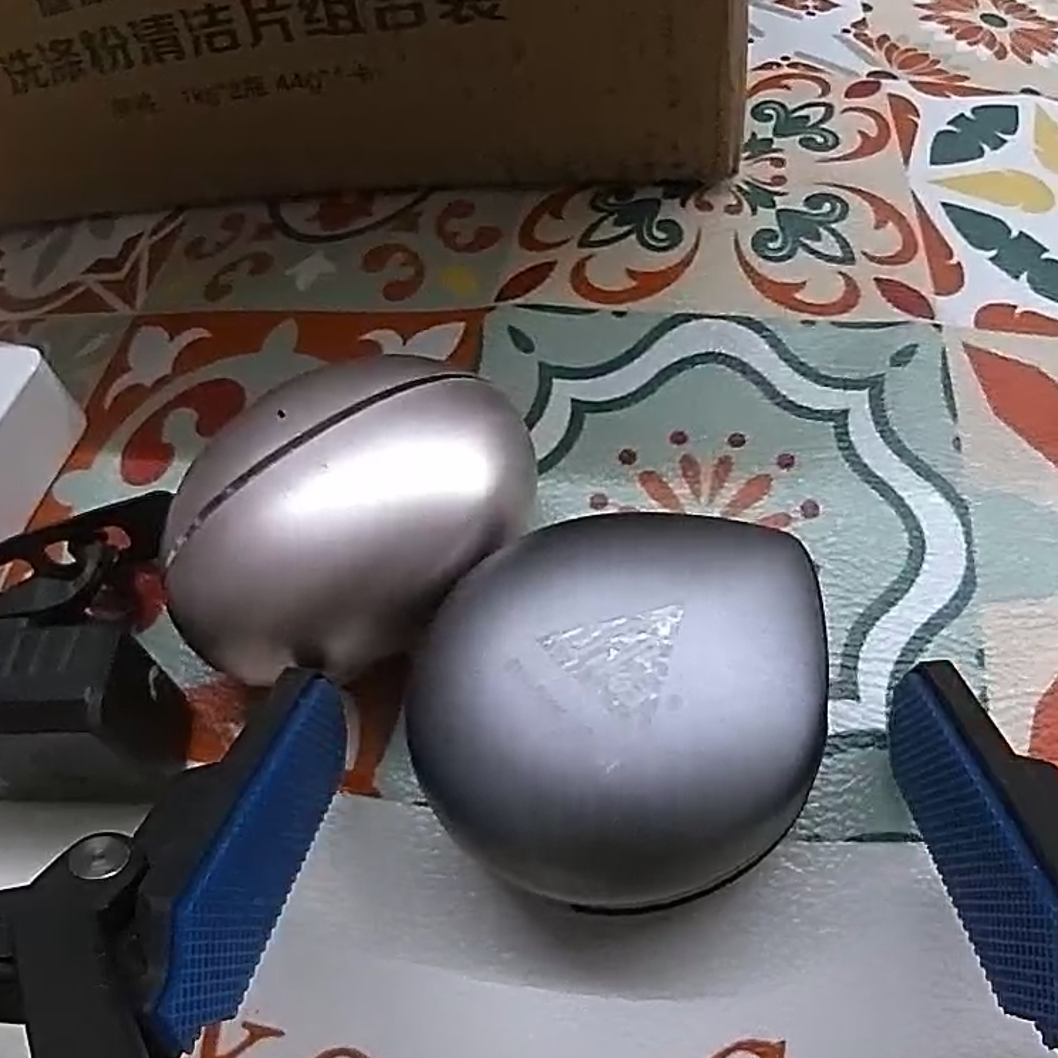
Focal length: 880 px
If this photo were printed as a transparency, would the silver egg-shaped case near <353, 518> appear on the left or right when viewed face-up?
left
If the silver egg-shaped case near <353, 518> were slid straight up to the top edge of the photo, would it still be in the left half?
yes
